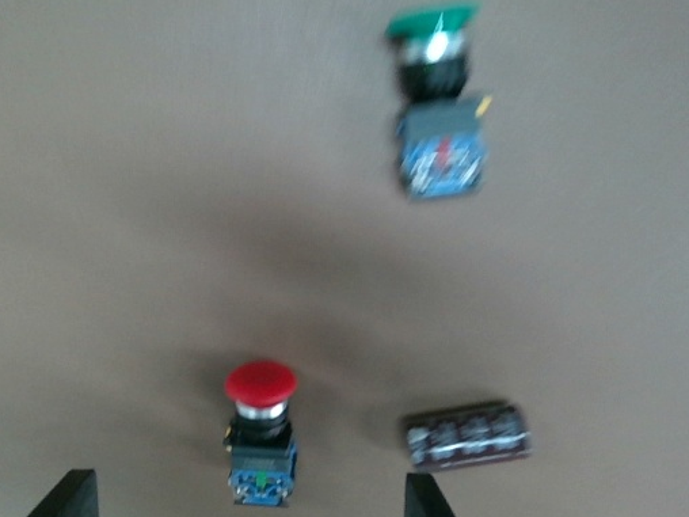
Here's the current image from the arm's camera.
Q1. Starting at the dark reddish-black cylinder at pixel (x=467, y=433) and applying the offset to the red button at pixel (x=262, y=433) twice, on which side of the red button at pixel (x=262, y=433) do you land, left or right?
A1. Left

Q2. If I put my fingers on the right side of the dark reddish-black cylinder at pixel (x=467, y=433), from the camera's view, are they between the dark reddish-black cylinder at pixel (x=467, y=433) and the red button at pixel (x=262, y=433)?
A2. No

